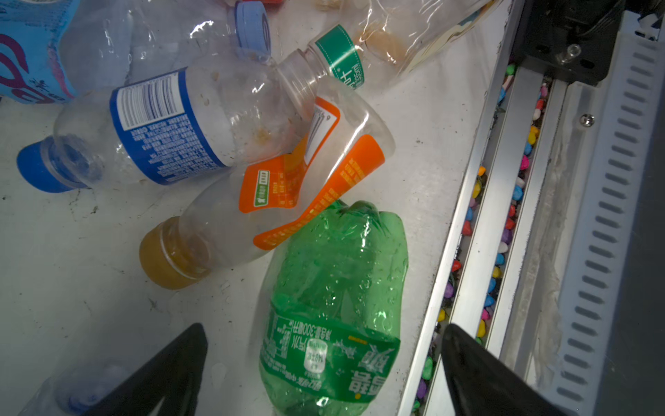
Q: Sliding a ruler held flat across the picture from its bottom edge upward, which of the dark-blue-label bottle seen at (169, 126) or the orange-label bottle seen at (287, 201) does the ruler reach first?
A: The orange-label bottle
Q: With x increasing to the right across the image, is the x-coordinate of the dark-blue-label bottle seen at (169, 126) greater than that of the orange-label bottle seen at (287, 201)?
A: No
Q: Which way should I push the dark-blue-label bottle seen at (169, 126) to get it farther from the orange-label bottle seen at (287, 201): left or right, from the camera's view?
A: Left
